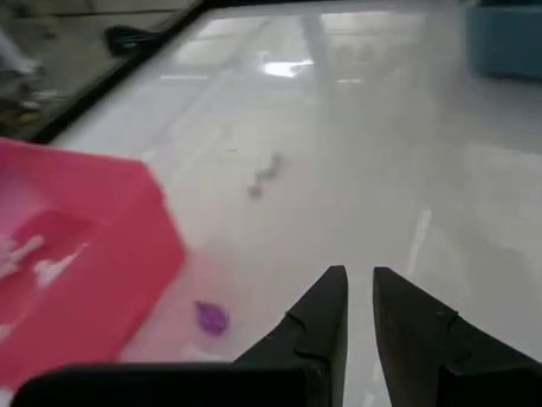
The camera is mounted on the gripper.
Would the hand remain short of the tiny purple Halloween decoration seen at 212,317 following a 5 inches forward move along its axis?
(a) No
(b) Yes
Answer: (a)
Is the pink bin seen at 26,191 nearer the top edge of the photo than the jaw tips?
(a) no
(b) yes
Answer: (b)
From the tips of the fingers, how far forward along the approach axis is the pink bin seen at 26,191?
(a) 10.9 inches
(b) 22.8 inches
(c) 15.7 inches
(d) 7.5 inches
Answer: (d)
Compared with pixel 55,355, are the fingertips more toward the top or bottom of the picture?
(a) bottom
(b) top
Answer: (b)
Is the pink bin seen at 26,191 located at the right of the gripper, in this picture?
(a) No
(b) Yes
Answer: (a)
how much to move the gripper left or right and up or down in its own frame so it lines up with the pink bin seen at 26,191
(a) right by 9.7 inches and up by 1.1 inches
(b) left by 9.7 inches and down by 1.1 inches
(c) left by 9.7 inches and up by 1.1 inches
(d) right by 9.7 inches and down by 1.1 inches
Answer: (b)
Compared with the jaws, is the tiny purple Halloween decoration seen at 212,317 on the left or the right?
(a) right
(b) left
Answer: (b)
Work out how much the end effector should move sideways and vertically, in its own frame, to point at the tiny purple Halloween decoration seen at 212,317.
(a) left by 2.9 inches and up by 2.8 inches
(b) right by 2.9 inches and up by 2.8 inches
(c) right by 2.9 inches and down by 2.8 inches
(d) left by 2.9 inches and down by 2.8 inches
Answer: (d)
